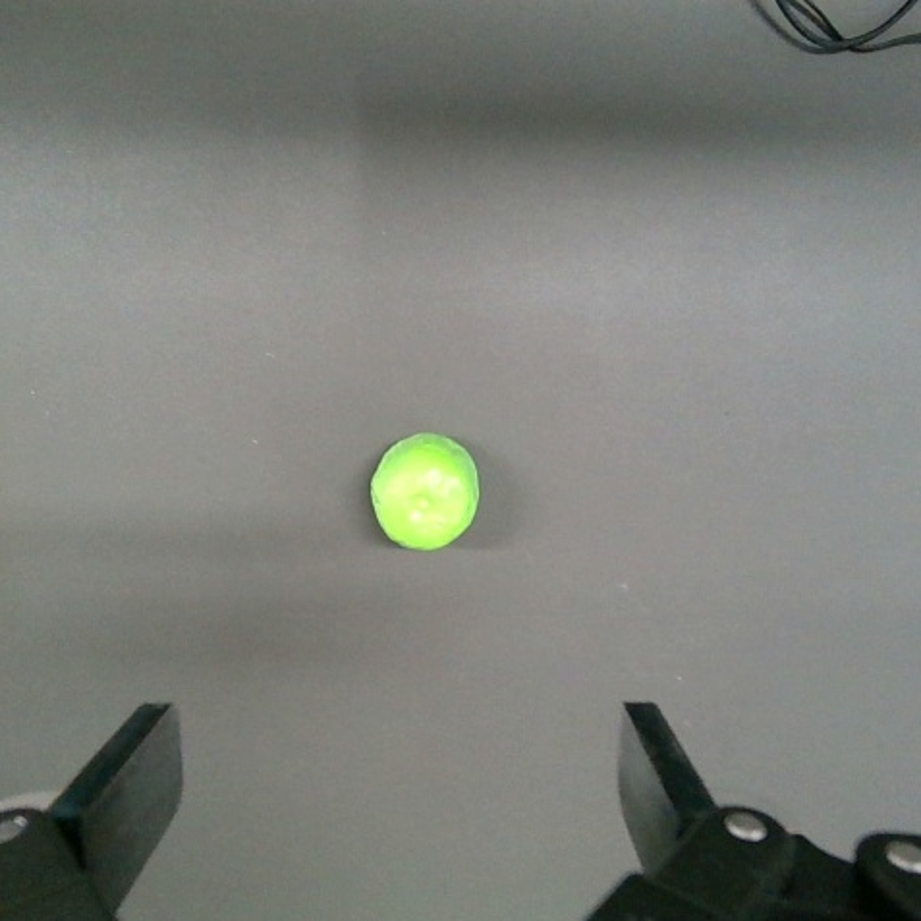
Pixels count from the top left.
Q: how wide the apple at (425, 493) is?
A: 7.1 centimetres.
